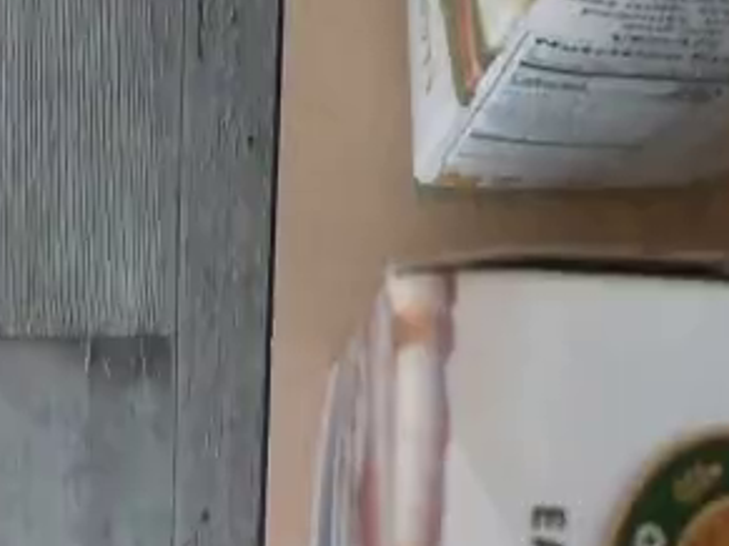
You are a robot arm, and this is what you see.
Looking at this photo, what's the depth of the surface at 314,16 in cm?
32.9
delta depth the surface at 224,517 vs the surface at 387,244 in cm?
6.9
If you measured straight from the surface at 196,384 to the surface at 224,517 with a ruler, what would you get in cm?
3.5
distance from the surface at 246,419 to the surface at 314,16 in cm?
11.6
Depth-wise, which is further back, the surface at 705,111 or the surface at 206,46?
surface at 206,46
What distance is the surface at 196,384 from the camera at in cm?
39.5
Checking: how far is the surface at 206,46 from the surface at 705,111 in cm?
19.4
